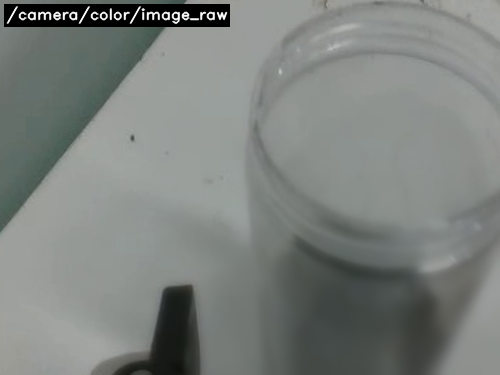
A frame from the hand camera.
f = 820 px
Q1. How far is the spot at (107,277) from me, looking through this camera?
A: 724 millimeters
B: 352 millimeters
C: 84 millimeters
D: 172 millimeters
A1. B

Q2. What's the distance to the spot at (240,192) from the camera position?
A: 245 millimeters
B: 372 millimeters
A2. B

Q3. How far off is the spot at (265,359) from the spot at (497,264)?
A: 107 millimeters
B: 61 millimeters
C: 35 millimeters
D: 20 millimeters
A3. A

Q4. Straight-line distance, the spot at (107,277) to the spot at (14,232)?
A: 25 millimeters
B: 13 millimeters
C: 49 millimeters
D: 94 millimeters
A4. C

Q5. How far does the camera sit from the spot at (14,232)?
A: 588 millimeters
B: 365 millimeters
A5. B

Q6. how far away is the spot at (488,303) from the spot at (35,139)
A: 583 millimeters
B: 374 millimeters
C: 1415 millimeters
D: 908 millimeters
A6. B

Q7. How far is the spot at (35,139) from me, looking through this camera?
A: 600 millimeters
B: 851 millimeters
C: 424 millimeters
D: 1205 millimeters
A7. A

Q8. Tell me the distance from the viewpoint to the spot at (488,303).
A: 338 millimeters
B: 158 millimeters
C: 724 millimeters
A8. A

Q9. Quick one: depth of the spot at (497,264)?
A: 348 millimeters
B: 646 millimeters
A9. A

